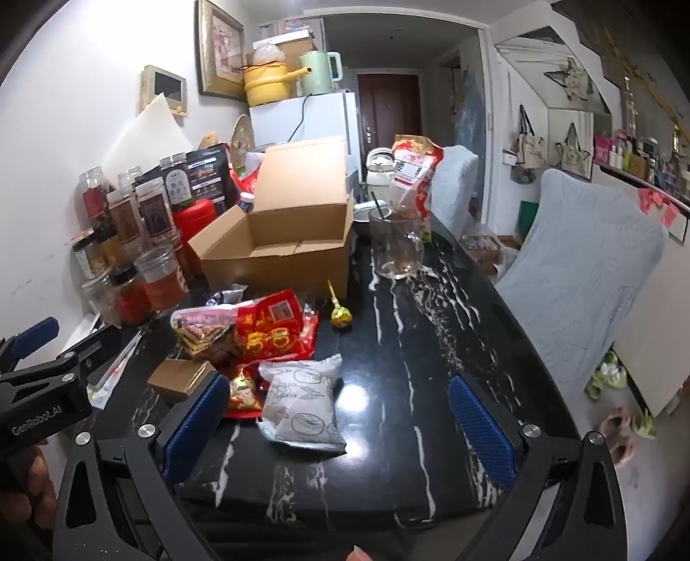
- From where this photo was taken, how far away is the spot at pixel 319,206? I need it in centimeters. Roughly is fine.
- Around 57cm.
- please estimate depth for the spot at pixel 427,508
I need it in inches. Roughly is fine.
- Estimated at 6in.
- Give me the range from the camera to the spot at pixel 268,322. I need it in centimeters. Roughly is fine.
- That's 32cm.
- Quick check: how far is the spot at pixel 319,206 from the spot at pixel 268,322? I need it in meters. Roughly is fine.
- Around 0.34m, point to point.
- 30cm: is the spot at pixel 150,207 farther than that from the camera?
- Yes.
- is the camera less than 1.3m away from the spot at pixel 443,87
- No.
